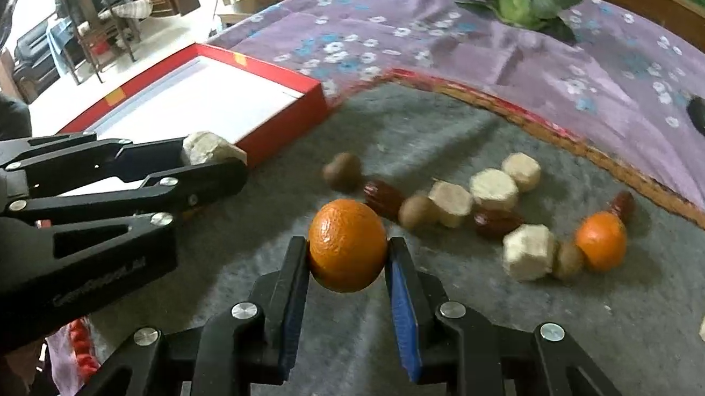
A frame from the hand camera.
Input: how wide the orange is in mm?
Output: 27
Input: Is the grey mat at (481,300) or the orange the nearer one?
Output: orange
